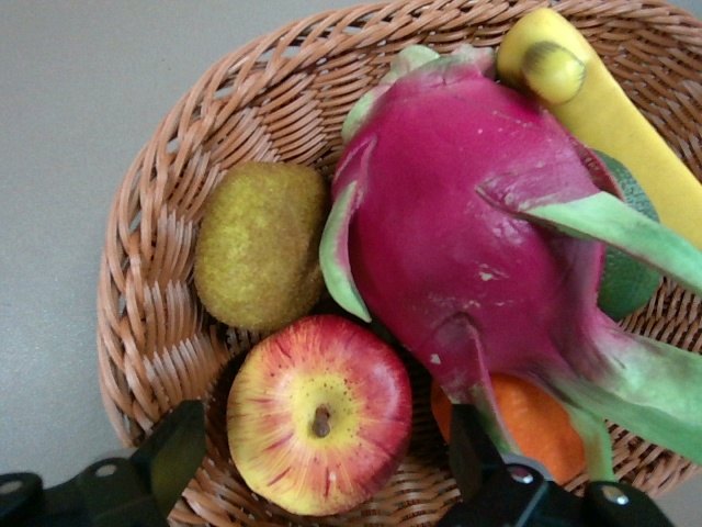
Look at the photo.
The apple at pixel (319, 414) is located 0.8 in from the end effector's fingertips.
